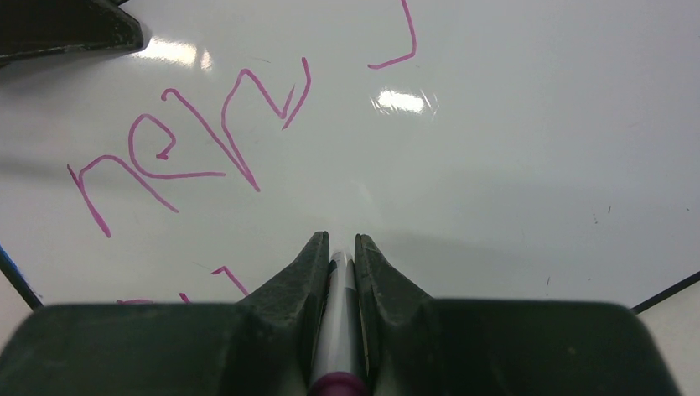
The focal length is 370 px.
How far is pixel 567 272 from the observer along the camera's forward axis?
21.3 centimetres

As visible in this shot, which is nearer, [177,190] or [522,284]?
[177,190]

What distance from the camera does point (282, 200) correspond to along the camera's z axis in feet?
0.640

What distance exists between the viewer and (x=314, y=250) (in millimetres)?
120

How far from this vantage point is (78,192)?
185 millimetres

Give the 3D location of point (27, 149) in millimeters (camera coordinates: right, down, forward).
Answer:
(-162, -24, 180)

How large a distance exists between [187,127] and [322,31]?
0.085m

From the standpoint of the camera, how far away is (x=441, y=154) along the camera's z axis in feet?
0.649

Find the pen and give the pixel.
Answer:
(340,315)

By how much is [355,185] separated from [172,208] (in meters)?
0.098

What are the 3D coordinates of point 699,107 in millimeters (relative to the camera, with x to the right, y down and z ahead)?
(201, -52, 208)

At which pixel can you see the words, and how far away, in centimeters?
(175, 174), 18.9 centimeters

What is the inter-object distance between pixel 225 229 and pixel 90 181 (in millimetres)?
72

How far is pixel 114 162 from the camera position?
185 mm

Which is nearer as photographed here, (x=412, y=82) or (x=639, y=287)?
(x=412, y=82)

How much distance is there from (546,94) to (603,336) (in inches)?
7.86

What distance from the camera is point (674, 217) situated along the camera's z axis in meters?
0.215

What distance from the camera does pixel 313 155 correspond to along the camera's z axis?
0.193m
